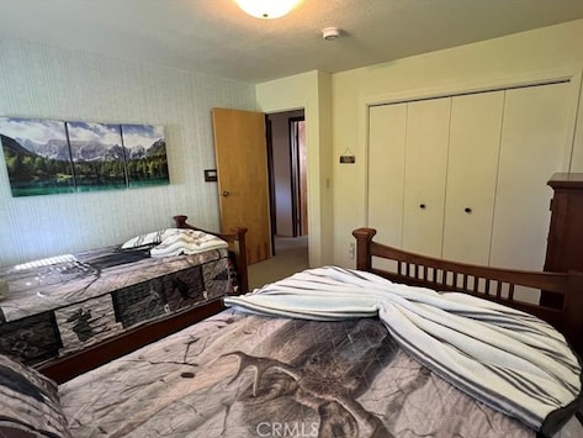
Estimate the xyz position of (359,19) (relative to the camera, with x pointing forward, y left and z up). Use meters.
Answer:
(2.09, -0.45, 1.32)

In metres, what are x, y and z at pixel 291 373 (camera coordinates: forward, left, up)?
(1.05, 0.00, -0.50)

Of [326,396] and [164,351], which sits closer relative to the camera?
[326,396]

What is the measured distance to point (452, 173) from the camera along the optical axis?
2794 mm

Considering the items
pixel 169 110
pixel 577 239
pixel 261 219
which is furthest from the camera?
pixel 261 219

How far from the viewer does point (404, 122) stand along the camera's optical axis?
3.05 meters

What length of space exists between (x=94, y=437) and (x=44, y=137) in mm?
2537

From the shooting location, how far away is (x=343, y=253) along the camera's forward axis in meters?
3.75

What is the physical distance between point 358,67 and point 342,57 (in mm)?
394

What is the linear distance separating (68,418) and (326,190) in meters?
3.01

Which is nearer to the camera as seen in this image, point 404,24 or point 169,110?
point 404,24

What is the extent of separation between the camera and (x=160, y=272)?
233 cm

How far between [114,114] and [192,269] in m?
1.61

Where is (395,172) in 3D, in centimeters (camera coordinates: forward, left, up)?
(319, -106, 48)

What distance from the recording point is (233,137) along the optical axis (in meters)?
3.68

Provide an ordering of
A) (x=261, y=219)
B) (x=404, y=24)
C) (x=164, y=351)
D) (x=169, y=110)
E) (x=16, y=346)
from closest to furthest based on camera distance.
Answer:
(x=164, y=351) < (x=16, y=346) < (x=404, y=24) < (x=169, y=110) < (x=261, y=219)

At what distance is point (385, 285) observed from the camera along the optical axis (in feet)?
4.72

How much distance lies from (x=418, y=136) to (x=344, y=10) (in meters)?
1.44

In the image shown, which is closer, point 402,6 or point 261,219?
point 402,6

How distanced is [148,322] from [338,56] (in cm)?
264

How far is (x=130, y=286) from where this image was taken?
218 centimetres

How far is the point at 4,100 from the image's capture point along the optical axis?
2.48 meters

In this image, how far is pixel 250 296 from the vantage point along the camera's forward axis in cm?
158
